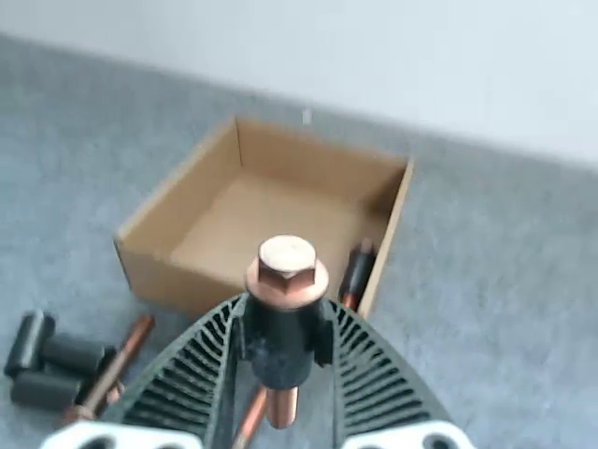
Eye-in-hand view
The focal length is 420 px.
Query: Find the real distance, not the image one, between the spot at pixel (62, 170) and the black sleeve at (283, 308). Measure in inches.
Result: 14.3in
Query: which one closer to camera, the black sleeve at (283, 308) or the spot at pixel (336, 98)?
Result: The black sleeve at (283, 308)
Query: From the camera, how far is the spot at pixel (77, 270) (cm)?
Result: 29.7cm
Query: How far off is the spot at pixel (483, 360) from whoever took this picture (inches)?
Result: 10.3in
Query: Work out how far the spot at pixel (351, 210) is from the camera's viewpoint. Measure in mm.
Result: 358mm
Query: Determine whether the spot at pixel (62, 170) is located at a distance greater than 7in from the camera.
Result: Yes
